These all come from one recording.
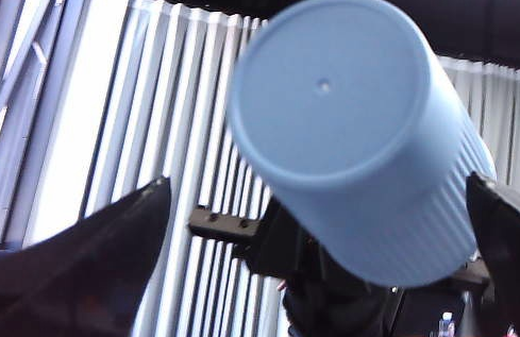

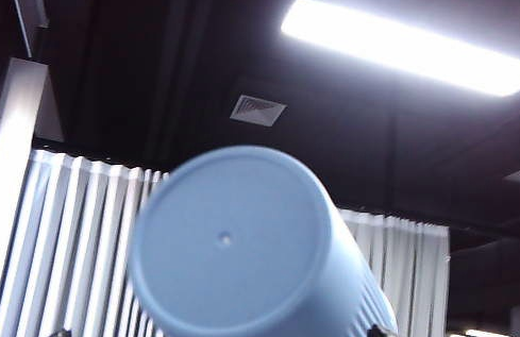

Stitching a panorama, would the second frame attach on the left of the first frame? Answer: no
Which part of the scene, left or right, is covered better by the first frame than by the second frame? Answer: left
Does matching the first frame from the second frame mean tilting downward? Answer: yes
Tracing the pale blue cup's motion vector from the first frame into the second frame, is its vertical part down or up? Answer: down
